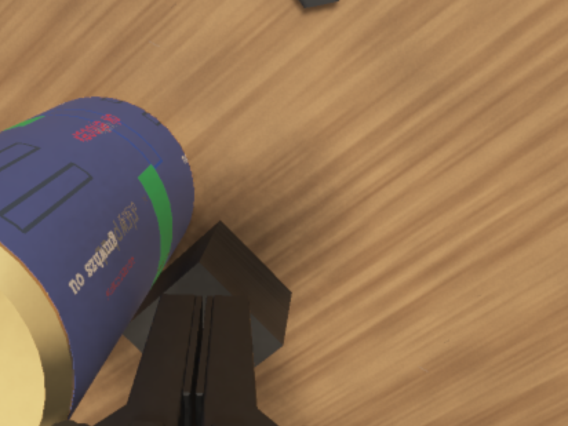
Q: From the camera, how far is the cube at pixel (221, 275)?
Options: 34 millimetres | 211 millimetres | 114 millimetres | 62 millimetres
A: 211 millimetres
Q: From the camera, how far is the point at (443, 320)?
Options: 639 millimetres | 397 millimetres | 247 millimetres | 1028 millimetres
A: 247 millimetres
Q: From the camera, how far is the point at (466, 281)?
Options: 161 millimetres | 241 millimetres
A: 241 millimetres
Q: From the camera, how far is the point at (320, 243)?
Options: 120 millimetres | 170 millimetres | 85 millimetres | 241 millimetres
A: 241 millimetres
